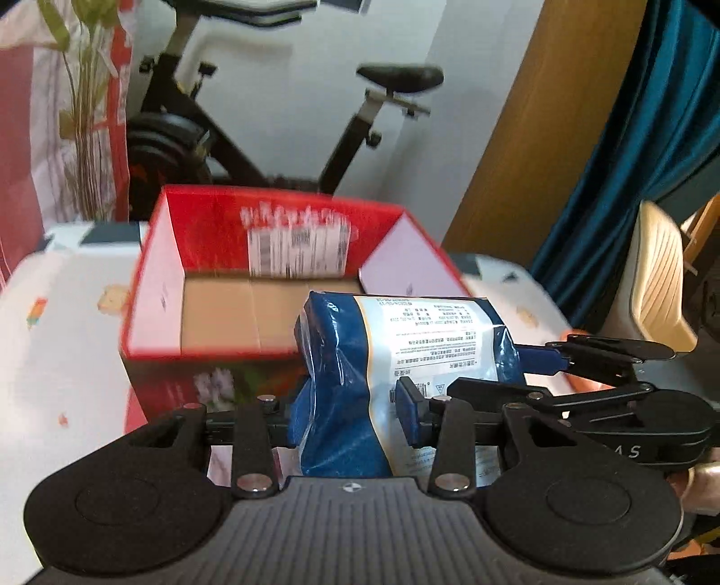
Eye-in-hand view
(1) which one is more distant point (496, 245) or point (225, 329)
Solution: point (496, 245)
(2) Tell me how far into the scene point (149, 203) sits, measured from the camera. (in centimeters)
Solution: 83.9cm
(3) For this image, is the camera closer to point (254, 277) or not, when compared with point (358, 341)? Yes or no?
Solution: no
(4) I want to know how far point (149, 203) is from point (225, 329). (in centimeters)
Solution: 74.7cm
(5) How far back from the lens is point (245, 383), in centimeters?
Solution: 21.4cm
(6) Quick one: depth of point (199, 317), in centimeters?
Solution: 35.7cm
